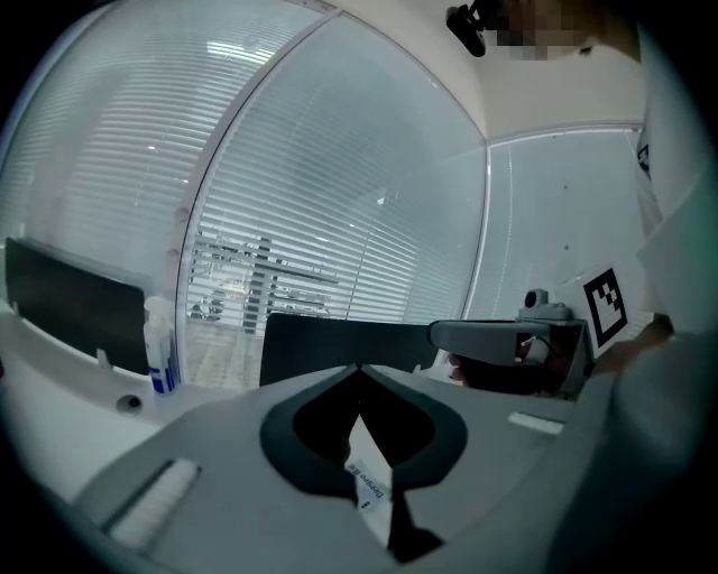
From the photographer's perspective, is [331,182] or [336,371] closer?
[336,371]

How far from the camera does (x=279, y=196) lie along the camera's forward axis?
13.92 inches

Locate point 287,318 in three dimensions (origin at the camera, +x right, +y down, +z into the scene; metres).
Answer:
(-0.172, 0.081, 0.384)

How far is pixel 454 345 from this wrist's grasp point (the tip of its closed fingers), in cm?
7.5

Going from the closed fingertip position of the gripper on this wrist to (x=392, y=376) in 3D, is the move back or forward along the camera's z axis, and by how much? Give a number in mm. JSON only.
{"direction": "back", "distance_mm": 21}

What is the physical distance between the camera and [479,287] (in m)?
0.86

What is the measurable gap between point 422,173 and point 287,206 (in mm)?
513

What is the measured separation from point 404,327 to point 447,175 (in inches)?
27.21

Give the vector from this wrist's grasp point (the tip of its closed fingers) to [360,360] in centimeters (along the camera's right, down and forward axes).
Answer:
(-0.4, 19.3, 41.6)

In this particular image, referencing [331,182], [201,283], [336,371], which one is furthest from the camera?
[331,182]

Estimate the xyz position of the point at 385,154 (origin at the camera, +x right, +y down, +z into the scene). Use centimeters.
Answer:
(8.4, -42.7, 46.6)

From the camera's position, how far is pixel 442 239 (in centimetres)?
67.7

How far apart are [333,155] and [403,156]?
0.27m

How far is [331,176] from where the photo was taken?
15.88 inches

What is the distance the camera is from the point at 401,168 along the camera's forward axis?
50.6 centimetres

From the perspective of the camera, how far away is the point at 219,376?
337mm

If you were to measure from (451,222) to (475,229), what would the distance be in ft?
0.88

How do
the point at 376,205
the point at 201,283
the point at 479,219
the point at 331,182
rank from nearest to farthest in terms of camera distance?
the point at 201,283 → the point at 331,182 → the point at 376,205 → the point at 479,219

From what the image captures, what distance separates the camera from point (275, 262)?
14.97 inches

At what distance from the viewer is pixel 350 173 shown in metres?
0.43

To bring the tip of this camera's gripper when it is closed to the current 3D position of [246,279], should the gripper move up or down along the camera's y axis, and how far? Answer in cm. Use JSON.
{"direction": "up", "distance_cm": 6.6}

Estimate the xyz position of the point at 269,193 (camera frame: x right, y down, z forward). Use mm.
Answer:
(-209, -215, 340)

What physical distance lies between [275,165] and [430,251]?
601 mm

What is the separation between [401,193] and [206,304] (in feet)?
2.12

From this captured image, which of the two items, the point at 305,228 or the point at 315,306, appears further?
the point at 315,306

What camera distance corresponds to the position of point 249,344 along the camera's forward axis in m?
0.37

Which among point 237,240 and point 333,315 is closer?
point 237,240
